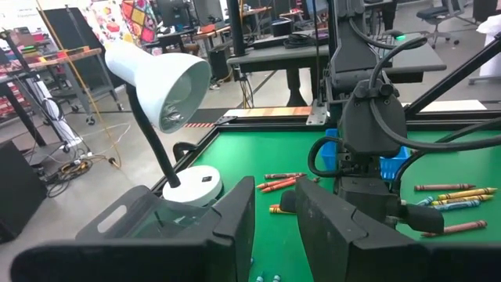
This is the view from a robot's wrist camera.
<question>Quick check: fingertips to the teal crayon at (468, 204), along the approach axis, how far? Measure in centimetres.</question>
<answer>24.0</answer>
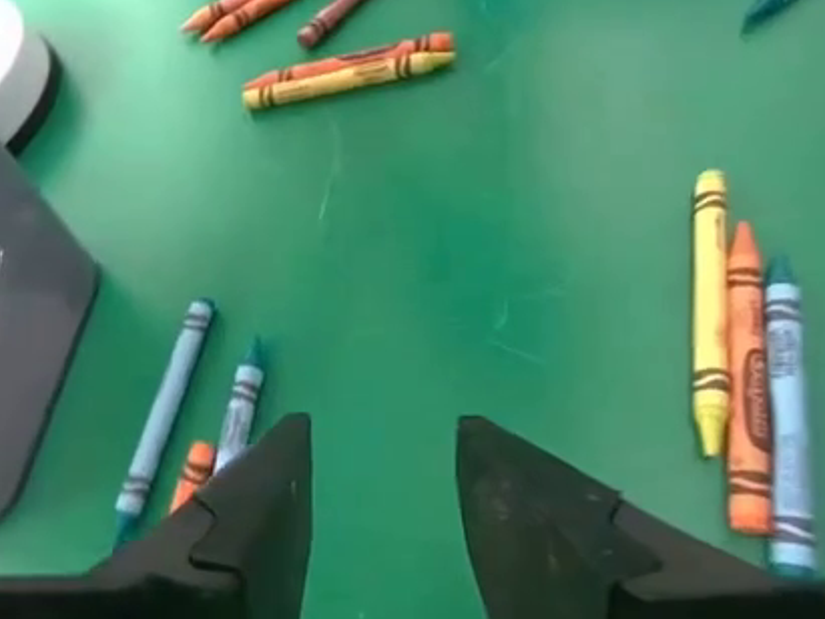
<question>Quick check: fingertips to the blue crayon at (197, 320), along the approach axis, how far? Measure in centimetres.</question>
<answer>12.7</answer>
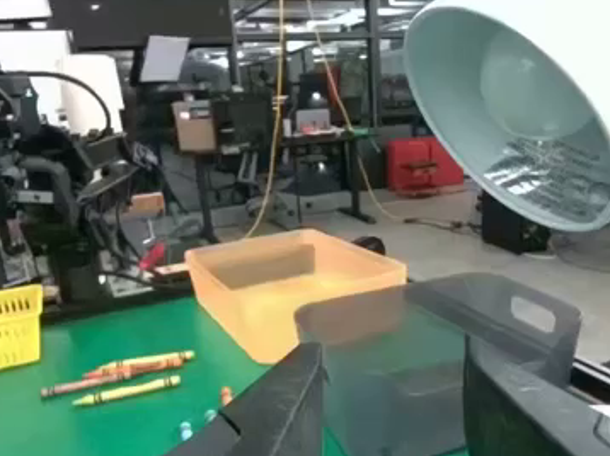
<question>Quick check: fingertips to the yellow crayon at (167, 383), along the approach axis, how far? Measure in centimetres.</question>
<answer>34.0</answer>
